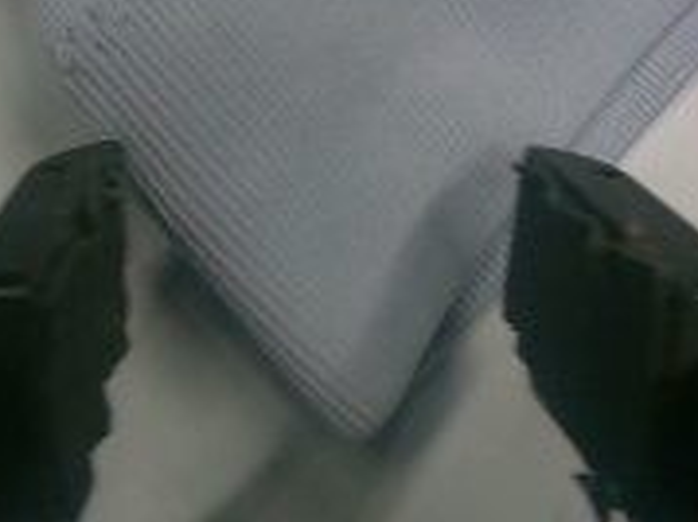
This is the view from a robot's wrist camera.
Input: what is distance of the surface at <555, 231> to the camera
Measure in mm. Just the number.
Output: 89
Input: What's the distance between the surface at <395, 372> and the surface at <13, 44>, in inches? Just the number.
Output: 2.9
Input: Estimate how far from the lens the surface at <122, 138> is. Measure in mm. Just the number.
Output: 98
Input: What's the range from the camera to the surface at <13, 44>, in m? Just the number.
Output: 0.121
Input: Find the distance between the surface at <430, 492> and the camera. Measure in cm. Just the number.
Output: 11.6
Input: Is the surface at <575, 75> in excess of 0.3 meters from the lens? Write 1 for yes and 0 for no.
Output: 0
